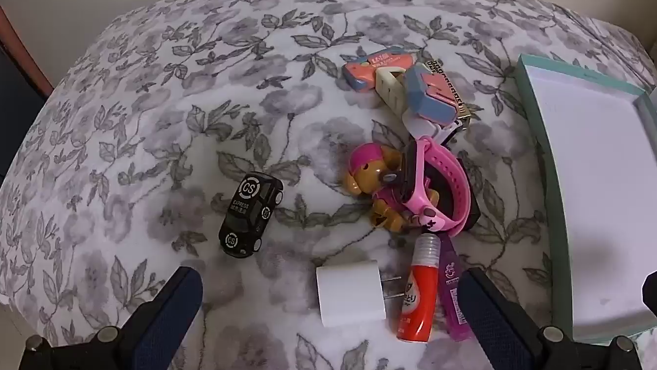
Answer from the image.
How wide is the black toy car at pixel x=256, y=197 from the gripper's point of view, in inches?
1.3 in.
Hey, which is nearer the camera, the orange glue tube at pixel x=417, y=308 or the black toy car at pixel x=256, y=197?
The orange glue tube.
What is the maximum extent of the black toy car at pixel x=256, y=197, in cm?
7.0 cm.
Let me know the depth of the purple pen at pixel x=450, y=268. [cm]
19.8 cm.
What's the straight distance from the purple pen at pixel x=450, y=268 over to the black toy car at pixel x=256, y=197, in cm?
15.4 cm.
